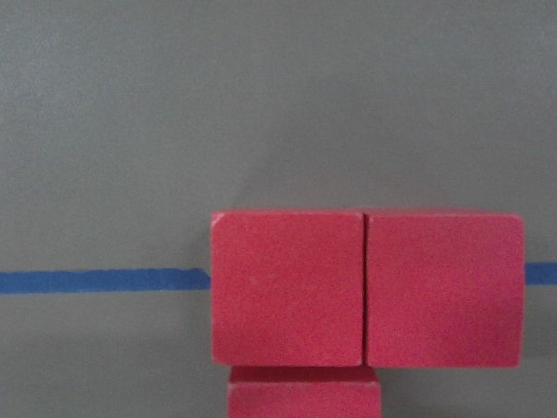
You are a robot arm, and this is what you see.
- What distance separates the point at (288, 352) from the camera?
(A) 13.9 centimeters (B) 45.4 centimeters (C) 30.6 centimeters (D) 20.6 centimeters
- A
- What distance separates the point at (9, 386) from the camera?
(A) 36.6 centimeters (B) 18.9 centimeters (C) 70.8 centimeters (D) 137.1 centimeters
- B
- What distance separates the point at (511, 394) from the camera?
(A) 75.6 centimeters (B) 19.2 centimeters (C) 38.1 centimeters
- B
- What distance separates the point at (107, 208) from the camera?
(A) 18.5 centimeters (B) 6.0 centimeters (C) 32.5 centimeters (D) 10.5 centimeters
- A
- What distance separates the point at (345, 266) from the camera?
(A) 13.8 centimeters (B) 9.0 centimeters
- A
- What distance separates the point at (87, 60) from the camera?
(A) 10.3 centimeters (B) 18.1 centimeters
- B
